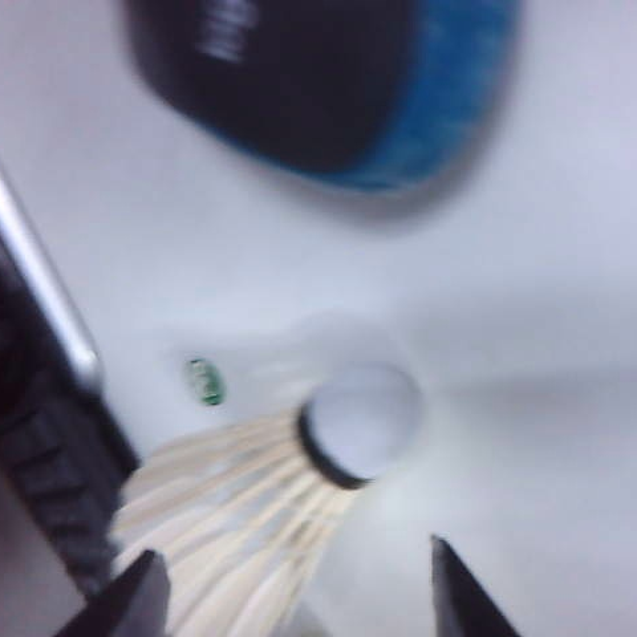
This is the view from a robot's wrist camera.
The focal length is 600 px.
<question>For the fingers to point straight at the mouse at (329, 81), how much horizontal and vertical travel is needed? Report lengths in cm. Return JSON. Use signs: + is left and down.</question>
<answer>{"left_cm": -0.6, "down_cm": -6.8}</answer>
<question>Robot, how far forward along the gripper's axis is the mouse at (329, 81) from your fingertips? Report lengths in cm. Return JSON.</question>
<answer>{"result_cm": 2.5}</answer>
